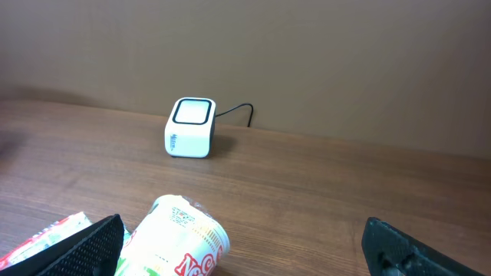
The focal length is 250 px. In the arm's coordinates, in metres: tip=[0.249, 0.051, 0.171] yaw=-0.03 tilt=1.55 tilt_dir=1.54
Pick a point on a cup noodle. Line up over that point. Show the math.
Cup noodle: pixel (180, 238)
Where the gripper would land: below the picture
Gap right in the picture ≈ -0.051 m
Gap up in the picture ≈ 0.089 m
Picture right, in the arm's axes = (cos(yaw), sin(yaw)) = (cos(-0.03), sin(-0.03)) = (1.000, -0.030)
Picture up, in the arm's axes = (-sin(yaw), cos(yaw)) = (0.030, 1.000)
Move = gap right × picture right + gap up × picture up = -0.051 × (1.000, -0.030) + 0.089 × (0.030, 1.000) = (-0.048, 0.091) m
Target = tip + move = (0.249, 0.051) + (-0.048, 0.091) = (0.201, 0.142) m
Distance to move = √((-0.048)² + 0.091²) = 0.103 m
Lined up before the move (within 0.02 m)? 0.103 ≥ 0.02, so no
